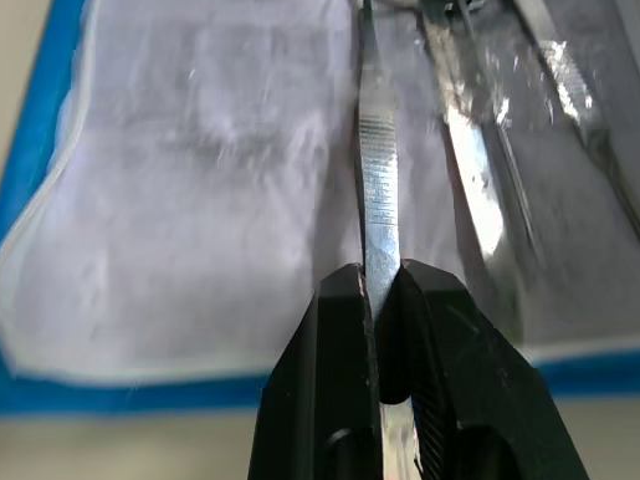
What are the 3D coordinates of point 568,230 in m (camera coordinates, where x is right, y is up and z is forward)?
(0.062, 0.002, 0.120)

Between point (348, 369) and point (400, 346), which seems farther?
point (400, 346)

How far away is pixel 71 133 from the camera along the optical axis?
124 mm

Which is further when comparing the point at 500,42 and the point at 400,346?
the point at 500,42

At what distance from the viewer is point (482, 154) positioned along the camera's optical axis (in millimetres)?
127

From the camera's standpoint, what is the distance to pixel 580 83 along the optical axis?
0.136 m

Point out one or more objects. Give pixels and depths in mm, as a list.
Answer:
- flat steel handle (377,167): 115 mm

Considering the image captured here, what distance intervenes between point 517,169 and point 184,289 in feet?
0.289

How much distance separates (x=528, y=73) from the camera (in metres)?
0.136

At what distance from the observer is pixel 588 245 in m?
0.119

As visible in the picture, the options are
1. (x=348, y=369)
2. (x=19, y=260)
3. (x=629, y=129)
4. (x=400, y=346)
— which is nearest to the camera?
(x=348, y=369)

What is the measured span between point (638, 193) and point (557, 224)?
25mm

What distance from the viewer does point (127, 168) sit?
0.398ft

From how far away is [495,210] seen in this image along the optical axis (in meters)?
0.121

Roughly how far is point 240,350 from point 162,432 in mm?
23

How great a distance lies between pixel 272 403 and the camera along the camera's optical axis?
6.5 cm

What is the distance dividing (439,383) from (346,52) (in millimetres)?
101

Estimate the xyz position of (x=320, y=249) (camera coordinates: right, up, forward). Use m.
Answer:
(0.000, -0.002, 0.116)
